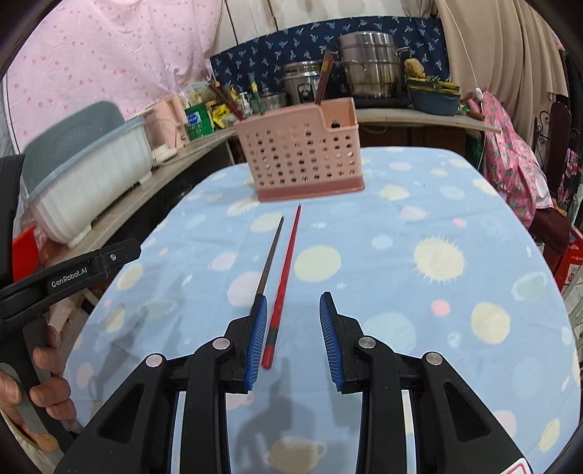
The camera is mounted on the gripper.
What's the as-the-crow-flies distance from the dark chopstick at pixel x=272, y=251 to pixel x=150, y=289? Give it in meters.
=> Estimated: 0.192 m.
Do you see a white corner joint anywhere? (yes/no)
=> No
